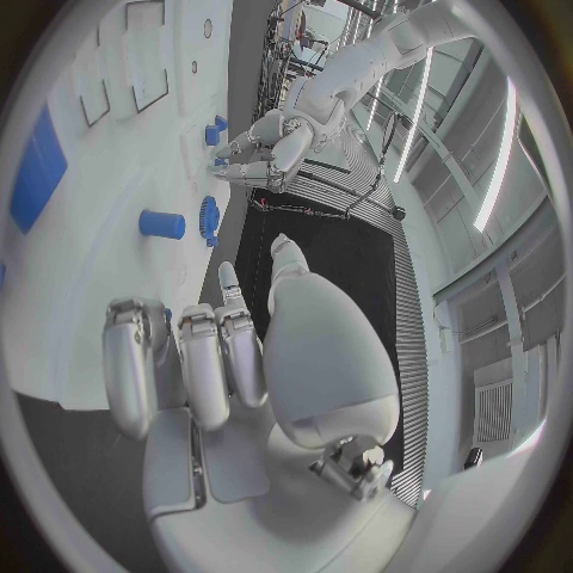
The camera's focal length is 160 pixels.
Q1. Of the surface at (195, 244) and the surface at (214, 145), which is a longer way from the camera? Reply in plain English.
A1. The surface at (195, 244) is further away.

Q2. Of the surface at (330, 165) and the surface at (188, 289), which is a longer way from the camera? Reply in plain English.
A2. The surface at (330, 165) is further away.

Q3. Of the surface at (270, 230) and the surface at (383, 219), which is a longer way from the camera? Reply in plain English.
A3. The surface at (383, 219) is further away.

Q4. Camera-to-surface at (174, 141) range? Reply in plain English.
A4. Roughly 12.1 centimetres from the viewpoint.

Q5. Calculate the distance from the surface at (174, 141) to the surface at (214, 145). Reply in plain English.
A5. Roughly 7.5 centimetres in a straight line.

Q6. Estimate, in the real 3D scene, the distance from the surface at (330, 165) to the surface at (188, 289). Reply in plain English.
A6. 72.2 centimetres or so.

